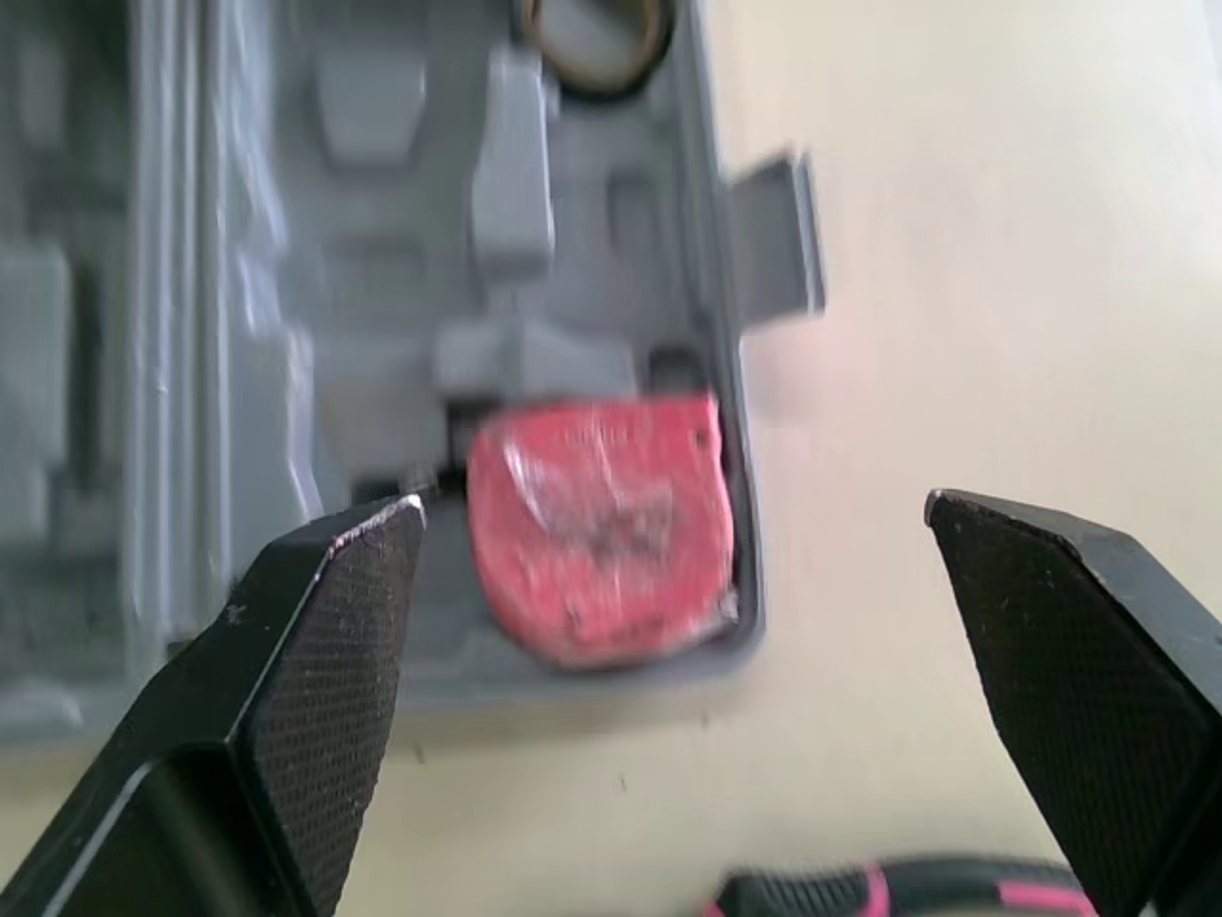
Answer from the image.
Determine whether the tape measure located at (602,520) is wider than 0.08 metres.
No.
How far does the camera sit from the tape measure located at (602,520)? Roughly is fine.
16 centimetres.
